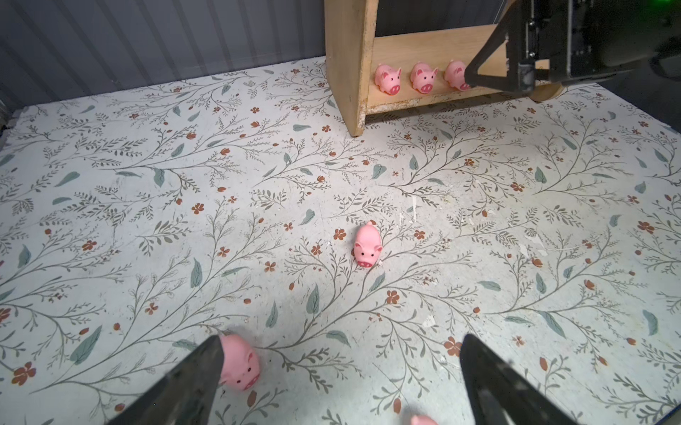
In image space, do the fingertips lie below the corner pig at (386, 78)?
yes
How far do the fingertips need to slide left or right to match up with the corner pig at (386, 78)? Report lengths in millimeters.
right 72 millimeters
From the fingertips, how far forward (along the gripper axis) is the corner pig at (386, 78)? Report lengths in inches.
around 13.0 inches
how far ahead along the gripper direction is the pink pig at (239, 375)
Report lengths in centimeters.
around 6.7 centimeters
